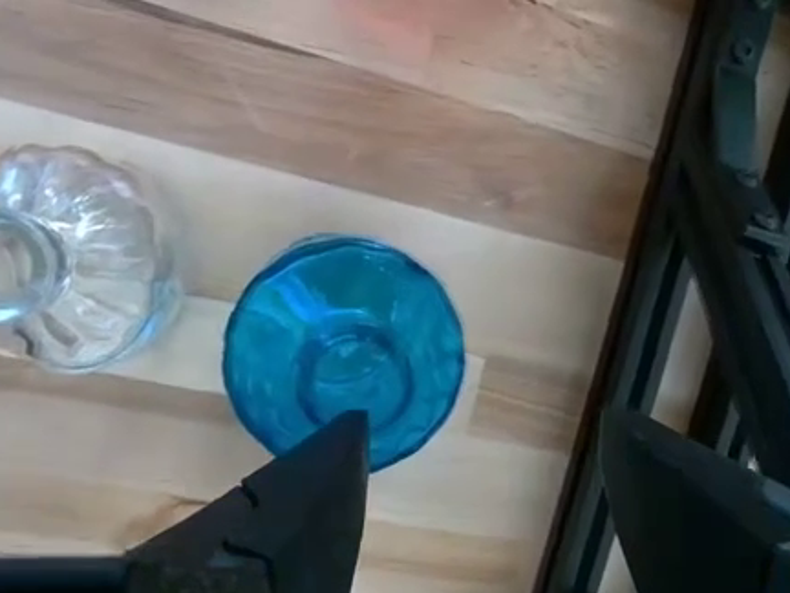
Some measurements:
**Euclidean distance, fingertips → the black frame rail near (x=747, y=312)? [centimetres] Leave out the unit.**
11.7

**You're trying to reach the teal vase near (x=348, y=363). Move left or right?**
left

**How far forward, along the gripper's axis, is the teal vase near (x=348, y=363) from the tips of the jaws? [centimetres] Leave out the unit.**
3.9

